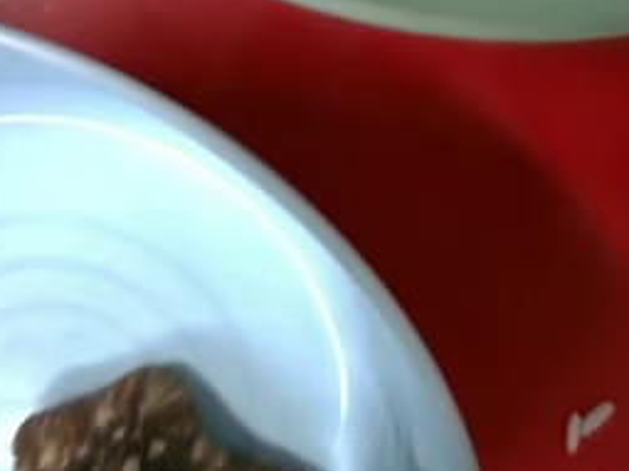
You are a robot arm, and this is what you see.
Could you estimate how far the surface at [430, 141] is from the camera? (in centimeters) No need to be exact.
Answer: The depth is 11 cm.
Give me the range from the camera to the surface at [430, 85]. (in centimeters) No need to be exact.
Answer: The camera is 11 cm from the surface at [430, 85].
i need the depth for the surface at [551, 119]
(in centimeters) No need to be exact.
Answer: Its depth is about 11 cm.
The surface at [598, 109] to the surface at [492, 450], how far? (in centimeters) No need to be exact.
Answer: approx 6 cm
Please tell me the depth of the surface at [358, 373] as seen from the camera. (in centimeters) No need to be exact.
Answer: Around 11 cm.
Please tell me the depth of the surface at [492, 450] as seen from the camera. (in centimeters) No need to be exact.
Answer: 13 cm or so.
